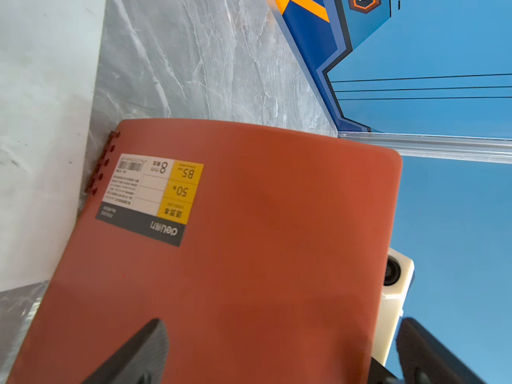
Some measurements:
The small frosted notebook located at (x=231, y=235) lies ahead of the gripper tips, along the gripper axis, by 0.043m.
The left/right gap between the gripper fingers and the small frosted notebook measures 0.026m left.
